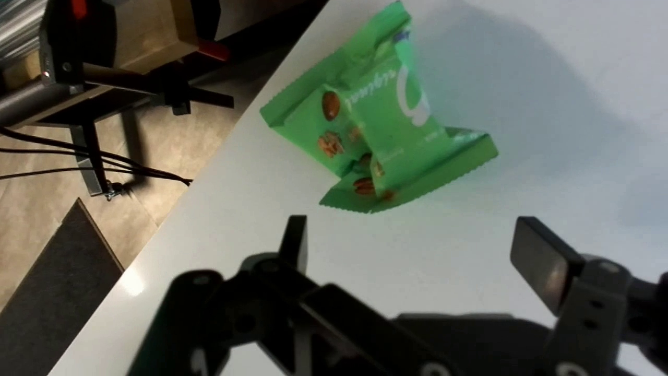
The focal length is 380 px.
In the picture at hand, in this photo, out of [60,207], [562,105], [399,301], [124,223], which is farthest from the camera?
[60,207]

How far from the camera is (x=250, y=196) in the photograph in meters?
0.248

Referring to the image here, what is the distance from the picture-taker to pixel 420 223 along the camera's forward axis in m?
0.206

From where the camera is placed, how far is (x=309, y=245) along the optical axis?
0.234 metres

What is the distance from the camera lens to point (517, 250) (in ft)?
0.515

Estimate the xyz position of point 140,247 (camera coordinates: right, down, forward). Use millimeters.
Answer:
(-827, 242, 1610)

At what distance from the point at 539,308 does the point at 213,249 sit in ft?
0.656

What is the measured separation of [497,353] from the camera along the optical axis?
84 millimetres

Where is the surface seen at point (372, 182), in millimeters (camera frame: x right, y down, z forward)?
(19, -4, 199)

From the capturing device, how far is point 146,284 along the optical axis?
294 mm

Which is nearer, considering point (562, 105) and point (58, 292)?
point (562, 105)

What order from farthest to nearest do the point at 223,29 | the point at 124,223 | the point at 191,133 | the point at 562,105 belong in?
the point at 124,223, the point at 191,133, the point at 223,29, the point at 562,105

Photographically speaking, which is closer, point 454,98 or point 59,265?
point 454,98

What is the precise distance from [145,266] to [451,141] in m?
0.247

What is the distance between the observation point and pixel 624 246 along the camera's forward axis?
0.171 meters

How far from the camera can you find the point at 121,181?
1.617 meters

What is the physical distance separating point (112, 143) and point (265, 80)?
0.786 m

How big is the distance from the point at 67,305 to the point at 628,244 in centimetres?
227.5

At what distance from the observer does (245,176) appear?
0.249 meters

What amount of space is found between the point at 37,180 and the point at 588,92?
2.308 m

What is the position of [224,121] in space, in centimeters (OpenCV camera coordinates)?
(-40.2, -24.2, 136.4)

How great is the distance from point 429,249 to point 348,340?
0.134 meters

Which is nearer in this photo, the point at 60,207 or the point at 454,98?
the point at 454,98
